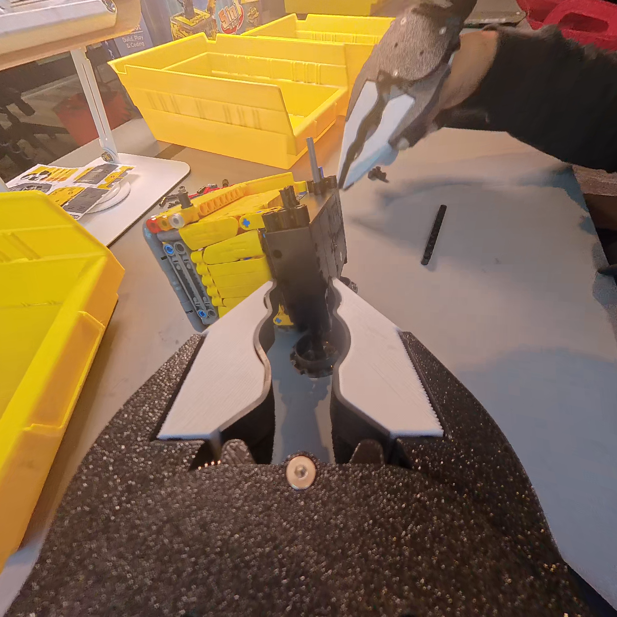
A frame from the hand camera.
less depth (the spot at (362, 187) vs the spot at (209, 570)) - The spot at (209, 570).
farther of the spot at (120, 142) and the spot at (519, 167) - The spot at (120, 142).
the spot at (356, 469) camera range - 0.05 m.
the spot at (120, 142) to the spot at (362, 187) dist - 0.43 m.
